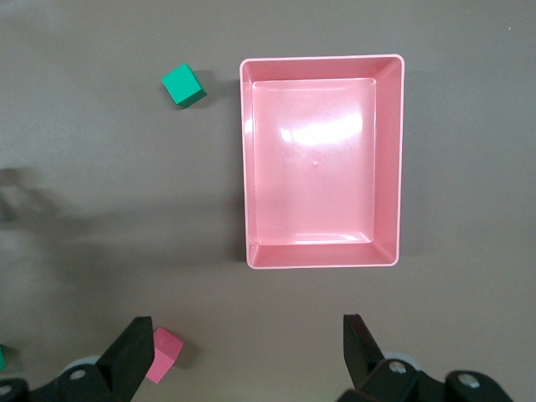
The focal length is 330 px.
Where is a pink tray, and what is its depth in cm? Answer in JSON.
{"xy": [322, 116], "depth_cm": 57.5}
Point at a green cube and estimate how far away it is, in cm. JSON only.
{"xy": [181, 83], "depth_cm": 52.6}
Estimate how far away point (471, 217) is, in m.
0.597
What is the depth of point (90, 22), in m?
0.559
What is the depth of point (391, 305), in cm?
62.7
